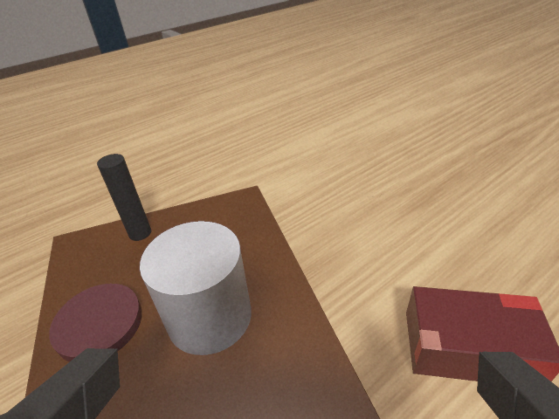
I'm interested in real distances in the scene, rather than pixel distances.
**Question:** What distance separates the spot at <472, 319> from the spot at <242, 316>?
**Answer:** 5 in

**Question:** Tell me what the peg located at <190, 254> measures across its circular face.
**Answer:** 2 in

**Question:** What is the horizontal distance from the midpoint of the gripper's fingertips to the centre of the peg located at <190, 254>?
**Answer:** 4 in

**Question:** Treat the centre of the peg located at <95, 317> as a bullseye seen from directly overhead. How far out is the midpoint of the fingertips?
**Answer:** 5 in

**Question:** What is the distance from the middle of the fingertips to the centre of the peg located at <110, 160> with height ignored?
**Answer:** 7 in

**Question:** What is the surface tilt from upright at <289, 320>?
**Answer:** 90°

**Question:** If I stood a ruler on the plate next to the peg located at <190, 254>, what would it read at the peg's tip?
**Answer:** 2 in

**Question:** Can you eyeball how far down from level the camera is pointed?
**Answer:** 40°

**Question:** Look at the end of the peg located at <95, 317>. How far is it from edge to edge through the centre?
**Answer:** 2 in

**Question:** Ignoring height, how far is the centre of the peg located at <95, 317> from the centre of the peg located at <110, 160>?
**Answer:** 3 in

